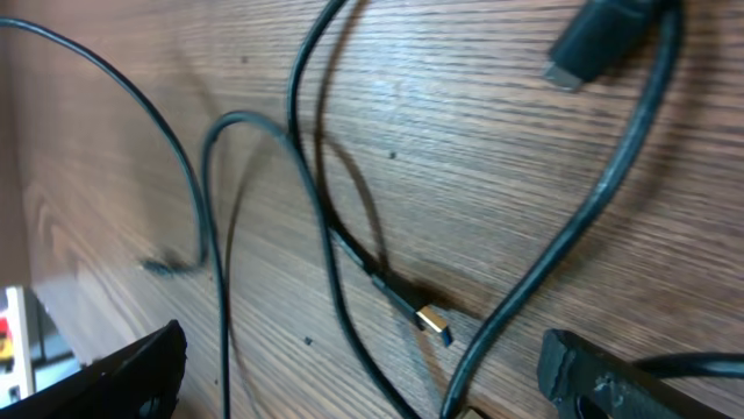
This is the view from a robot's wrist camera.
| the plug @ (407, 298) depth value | 14 centimeters. |
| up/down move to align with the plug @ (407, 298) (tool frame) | 2 centimeters down. |
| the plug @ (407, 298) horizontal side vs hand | Right. |
